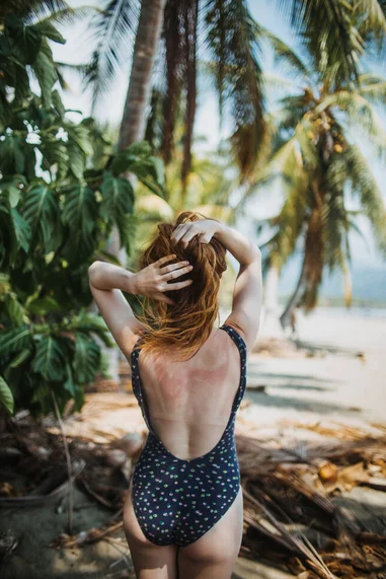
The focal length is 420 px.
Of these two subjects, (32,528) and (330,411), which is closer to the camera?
(32,528)

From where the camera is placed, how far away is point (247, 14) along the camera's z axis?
6.05 m

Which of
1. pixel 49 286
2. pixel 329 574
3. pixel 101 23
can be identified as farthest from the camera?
pixel 101 23

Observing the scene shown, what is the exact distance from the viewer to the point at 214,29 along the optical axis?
243 inches

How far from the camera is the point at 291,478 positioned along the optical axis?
351 centimetres

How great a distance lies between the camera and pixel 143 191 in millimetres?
18592

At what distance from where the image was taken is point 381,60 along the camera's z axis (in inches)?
274

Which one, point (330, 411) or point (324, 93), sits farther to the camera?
point (324, 93)

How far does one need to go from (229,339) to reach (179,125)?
426 inches

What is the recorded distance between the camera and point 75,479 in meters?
3.54

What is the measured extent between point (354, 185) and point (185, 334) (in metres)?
14.6

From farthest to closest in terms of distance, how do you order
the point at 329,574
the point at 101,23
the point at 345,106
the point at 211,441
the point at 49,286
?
the point at 345,106 → the point at 101,23 → the point at 49,286 → the point at 329,574 → the point at 211,441

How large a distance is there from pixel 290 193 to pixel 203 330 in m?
12.1

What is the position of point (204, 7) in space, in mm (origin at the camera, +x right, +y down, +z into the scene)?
(159, -4033, 6106)

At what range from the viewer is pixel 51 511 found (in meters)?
3.14

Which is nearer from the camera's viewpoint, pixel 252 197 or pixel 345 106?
pixel 345 106

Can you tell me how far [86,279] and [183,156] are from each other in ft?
14.2

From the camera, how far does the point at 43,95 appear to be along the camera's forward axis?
2.60m

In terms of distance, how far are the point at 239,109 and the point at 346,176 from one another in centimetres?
908

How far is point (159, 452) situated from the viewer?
150cm

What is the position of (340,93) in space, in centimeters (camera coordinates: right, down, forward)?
(450, -595, 1291)

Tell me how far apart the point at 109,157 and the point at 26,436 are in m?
2.70

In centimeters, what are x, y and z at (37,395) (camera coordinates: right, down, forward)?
(-104, 71, 284)
